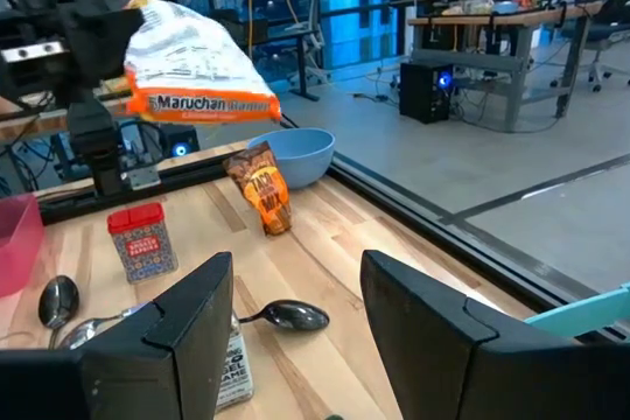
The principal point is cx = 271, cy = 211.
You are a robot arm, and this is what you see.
Q1. What move, in inches along the camera axes (x right, y down, z forward), would bring the gripper's fingertips exactly to the small orange-brown packet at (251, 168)?
A1. (-1.3, -2.7, 15.8)

